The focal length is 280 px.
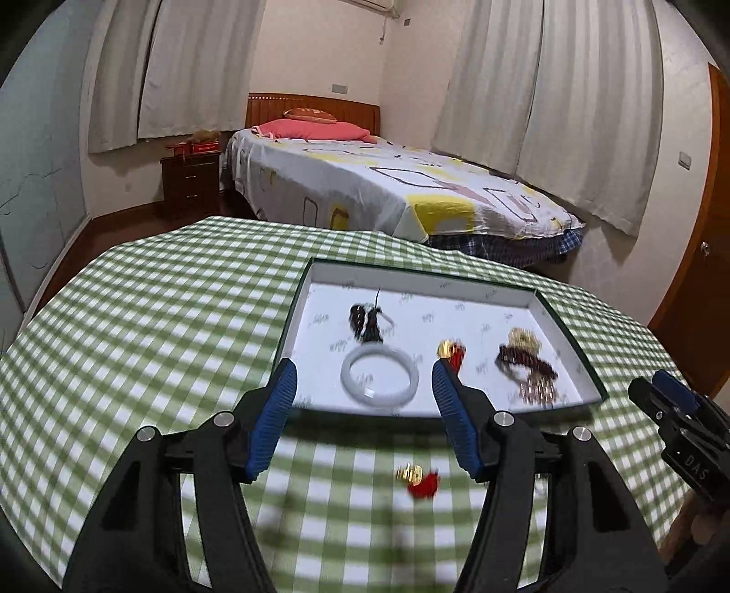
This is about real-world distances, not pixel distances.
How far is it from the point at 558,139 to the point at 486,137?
20.59 inches

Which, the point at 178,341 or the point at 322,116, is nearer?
the point at 178,341

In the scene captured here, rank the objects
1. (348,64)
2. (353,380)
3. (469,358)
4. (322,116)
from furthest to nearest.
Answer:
1. (348,64)
2. (322,116)
3. (469,358)
4. (353,380)

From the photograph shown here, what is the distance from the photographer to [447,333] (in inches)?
11.84

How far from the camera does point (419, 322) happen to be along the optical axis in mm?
310

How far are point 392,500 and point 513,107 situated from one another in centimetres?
198.4

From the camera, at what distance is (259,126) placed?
1.752m

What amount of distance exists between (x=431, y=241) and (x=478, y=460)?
1.877 feet

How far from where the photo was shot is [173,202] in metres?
1.564

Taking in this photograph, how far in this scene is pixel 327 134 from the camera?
1.777 m

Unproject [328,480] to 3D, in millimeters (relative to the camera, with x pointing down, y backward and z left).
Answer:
(123, -156, 24)

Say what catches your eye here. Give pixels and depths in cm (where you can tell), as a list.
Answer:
- white bangle (380,381)
- dark red bead bracelet (525,363)
- wooden door (716,237)
- white-lined tray (564,335): 28.5 cm
- cord (367,322)

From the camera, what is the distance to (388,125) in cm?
240.7

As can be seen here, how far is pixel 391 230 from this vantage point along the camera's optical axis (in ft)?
1.840

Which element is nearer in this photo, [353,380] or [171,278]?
[353,380]

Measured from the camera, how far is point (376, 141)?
6.791ft

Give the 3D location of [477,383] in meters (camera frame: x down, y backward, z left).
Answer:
(0.085, -0.244, -0.106)

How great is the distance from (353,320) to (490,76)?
2039mm
